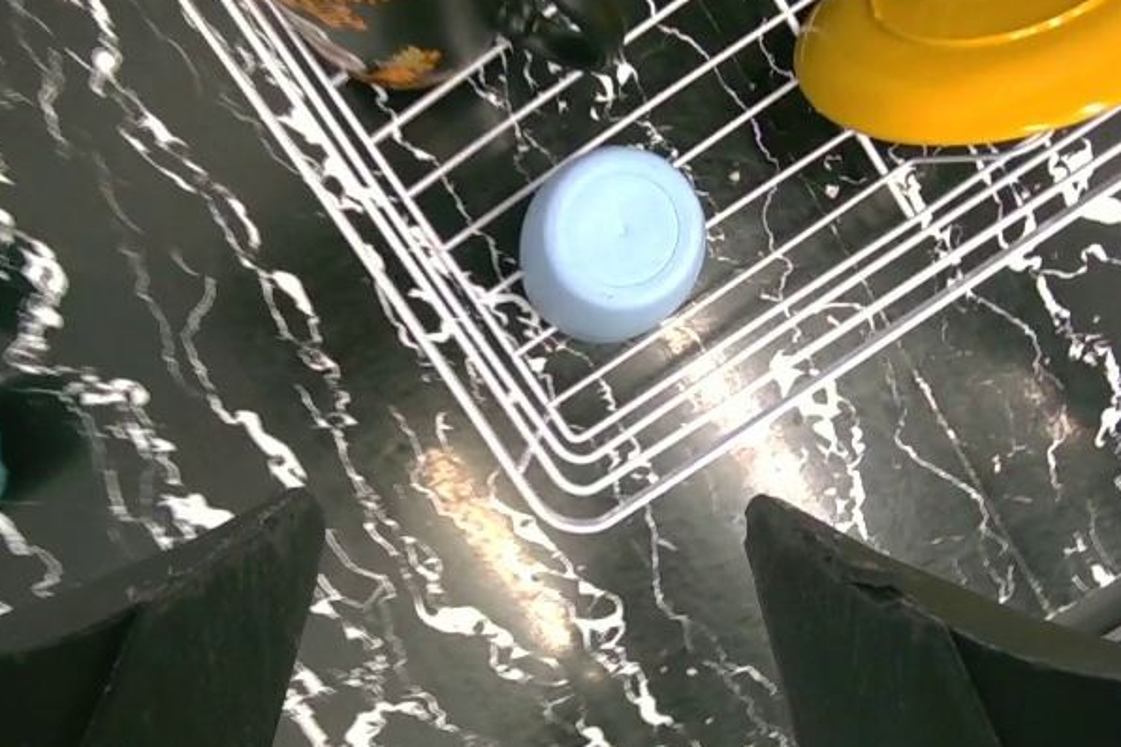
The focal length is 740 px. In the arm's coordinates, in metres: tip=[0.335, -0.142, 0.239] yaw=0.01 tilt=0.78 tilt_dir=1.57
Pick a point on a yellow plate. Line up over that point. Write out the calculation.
Yellow plate: pixel (984, 49)
Going straight down, the gripper lands at: (537, 414)
Error right in the picture ≈ 0.158 m
Error up in the picture ≈ 0.140 m
Picture right, in the arm's axes = (cos(yaw), sin(yaw)) = (cos(0.01), sin(0.01)) = (1.000, 0.010)
Picture up, in the arm's axes = (-sin(yaw), cos(yaw)) = (-0.010, 1.000)
Move = error right × picture right + error up × picture up = 0.158 × (1.000, 0.010) + 0.140 × (-0.010, 1.000) = (0.157, 0.142) m
Goal = tip + move = (0.335, -0.142) + (0.157, 0.142) = (0.492, 0.000) m
Distance to move = √(0.157² + 0.142²) = 0.212 m
Lined up to begin with (within 0.02 m)? 0.212 ≥ 0.02, so no
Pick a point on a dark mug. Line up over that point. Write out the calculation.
Dark mug: pixel (399, 21)
Going straight down, the gripper lands at: (537, 414)
Error right in the picture ≈ -0.049 m
Error up in the picture ≈ 0.146 m
Picture right, in the arm's axes = (cos(yaw), sin(yaw)) = (cos(0.01), sin(0.01)) = (1.000, 0.010)
Picture up, in the arm's axes = (-sin(yaw), cos(yaw)) = (-0.010, 1.000)
Move = error right × picture right + error up × picture up = -0.049 × (1.000, 0.010) + 0.146 × (-0.010, 1.000) = (-0.050, 0.146) m
Goal = tip + move = (0.335, -0.142) + (-0.050, 0.146) = (0.285, 0.004) m
Distance to move = √((-0.050)² + 0.146²) = 0.154 m
Lined up to begin with (within 0.02 m)? 0.154 ≥ 0.02, so no
